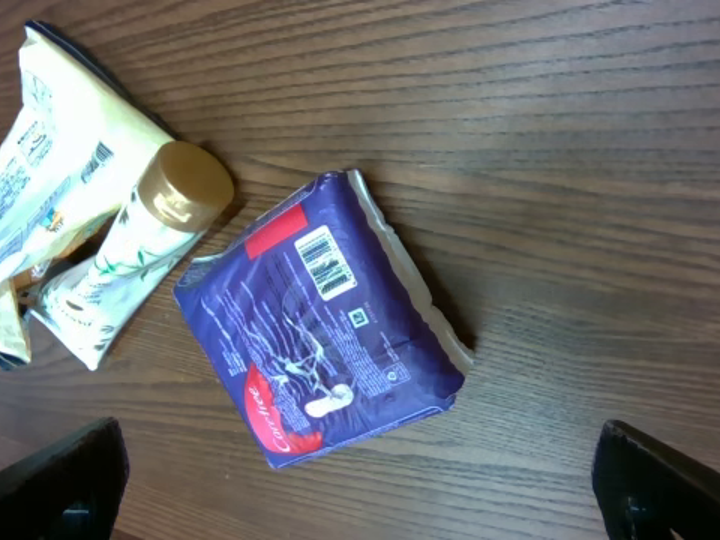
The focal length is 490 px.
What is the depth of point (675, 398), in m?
0.245
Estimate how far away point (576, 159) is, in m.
0.233
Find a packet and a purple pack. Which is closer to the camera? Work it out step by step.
Packet: at (56, 180), depth ≈ 31.2 cm
Purple pack: at (339, 357), depth ≈ 24.0 cm
Compare the depths: 24.0 < 31.2
Closer to the camera: purple pack
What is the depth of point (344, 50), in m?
0.259
